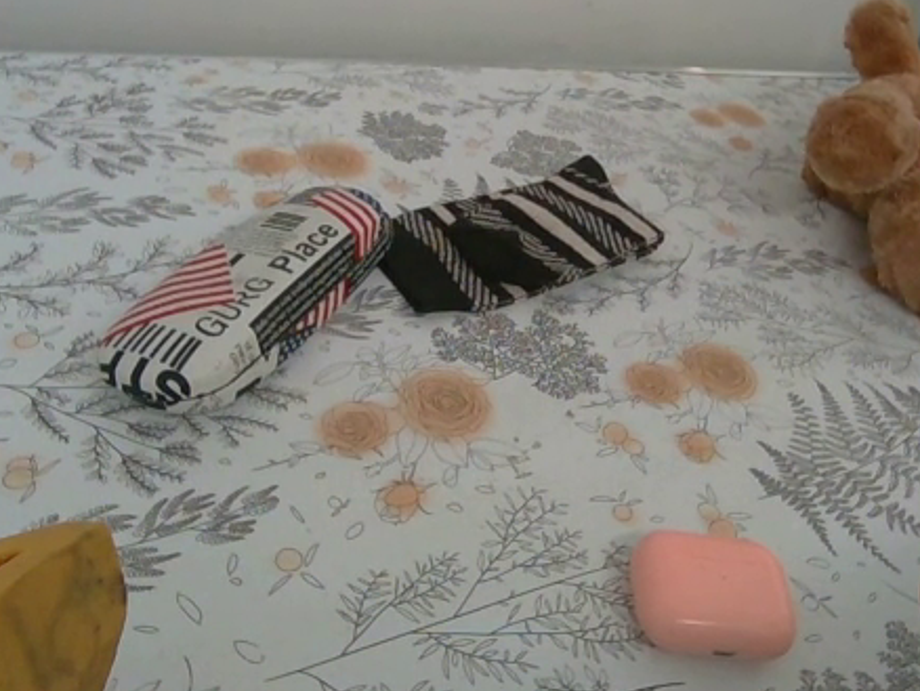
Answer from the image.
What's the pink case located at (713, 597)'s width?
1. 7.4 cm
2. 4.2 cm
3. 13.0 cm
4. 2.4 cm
2. 4.2 cm
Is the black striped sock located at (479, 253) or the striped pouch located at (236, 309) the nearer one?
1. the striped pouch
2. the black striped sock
1. the striped pouch
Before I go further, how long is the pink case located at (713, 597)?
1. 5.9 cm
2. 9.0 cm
1. 5.9 cm
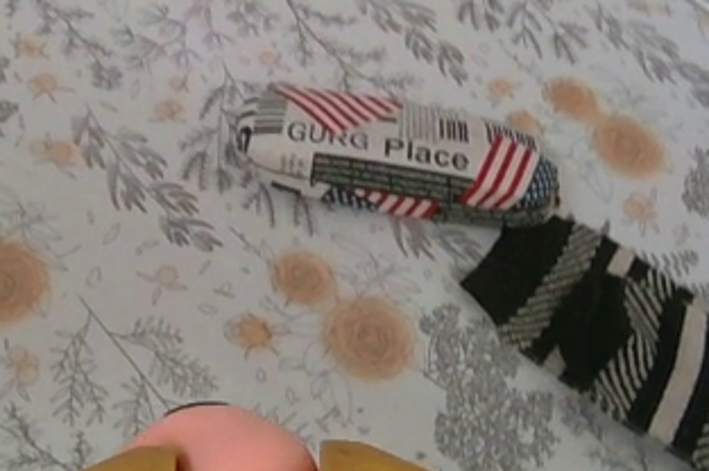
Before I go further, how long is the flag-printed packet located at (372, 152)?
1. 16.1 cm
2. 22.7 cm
1. 16.1 cm
